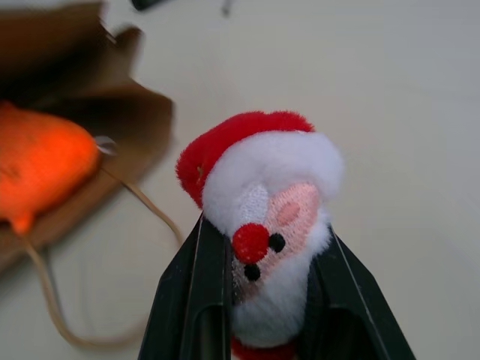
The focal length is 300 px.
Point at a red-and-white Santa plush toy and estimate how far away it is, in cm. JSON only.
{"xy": [262, 175], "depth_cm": 7.2}
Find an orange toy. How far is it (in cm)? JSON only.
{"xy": [49, 154], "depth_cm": 19.6}
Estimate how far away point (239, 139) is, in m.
0.079
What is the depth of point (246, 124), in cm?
8.3
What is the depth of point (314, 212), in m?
0.071
